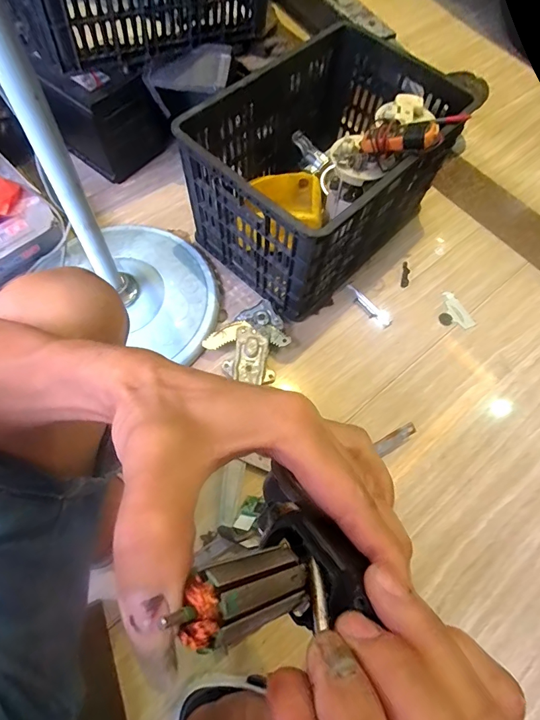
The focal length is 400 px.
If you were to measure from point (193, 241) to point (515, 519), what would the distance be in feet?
2.800

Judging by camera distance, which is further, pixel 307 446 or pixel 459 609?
pixel 459 609

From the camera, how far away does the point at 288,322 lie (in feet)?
2.741

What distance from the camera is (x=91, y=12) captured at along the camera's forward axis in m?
0.685

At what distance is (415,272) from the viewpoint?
2.930 feet

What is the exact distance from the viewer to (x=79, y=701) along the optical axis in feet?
1.199

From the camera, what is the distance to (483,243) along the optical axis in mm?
944

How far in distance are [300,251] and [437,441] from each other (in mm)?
436

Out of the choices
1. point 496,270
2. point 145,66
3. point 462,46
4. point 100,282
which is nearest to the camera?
point 100,282

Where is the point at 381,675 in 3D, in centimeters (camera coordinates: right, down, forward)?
(3.3, 9.4, 11.7)

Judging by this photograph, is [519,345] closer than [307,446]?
No

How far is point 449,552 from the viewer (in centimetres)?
67.2

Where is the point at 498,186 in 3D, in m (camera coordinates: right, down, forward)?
(0.582, -0.440, 1.006)

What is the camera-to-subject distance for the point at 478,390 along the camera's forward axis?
2.594 ft

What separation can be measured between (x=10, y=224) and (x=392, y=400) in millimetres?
801

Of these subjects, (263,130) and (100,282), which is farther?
(263,130)

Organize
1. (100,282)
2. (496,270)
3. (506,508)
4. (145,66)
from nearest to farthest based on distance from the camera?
(100,282)
(506,508)
(145,66)
(496,270)

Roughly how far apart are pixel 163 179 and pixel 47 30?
0.347m

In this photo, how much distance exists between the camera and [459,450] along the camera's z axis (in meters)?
0.740

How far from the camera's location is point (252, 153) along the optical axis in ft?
2.856

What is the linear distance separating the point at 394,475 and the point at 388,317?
1.078 ft

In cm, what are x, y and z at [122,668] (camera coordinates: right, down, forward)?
(-22.0, 45.9, 58.8)

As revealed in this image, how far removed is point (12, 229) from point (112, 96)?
1.099 feet
